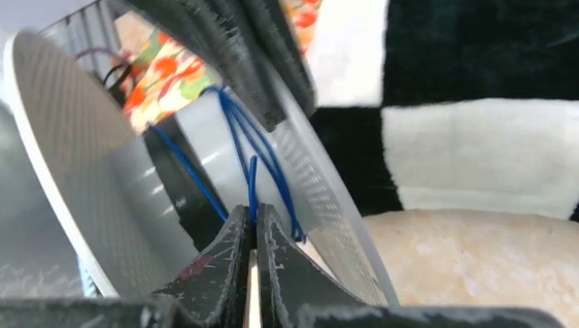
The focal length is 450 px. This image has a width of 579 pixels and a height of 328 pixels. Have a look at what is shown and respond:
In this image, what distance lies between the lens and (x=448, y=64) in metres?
0.352

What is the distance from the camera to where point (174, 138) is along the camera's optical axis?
18.0 cm

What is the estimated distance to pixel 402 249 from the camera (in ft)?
1.544

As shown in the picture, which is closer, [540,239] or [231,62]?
[231,62]

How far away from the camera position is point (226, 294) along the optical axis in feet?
0.259

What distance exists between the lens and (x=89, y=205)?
13.0 cm

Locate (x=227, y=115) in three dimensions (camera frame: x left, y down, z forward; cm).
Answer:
(2.5, -2.0, 17.9)

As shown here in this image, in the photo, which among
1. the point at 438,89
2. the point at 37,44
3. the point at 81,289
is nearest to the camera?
the point at 37,44

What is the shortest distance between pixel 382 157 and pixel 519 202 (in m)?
0.125

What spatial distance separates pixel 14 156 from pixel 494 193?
0.639 meters

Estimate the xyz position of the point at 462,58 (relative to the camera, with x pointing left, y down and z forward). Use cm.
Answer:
(-13.3, -8.2, 34.9)

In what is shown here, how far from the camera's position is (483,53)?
34.3 cm

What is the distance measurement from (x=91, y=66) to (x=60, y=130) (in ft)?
1.952

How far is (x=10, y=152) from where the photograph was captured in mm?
649

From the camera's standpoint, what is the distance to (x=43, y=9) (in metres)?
0.719

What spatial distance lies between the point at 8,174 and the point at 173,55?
0.311 m

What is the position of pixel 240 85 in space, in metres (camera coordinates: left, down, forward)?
(0.013, -0.021, 0.115)

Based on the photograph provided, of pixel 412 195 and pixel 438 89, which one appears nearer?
pixel 438 89

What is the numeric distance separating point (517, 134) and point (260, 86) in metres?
0.291

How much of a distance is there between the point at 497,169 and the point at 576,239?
0.475 ft

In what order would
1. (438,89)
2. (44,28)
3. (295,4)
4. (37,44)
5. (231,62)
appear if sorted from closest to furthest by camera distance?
(231,62) < (37,44) < (438,89) < (295,4) < (44,28)

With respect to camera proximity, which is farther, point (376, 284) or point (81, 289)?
point (81, 289)

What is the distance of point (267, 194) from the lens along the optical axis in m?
0.182
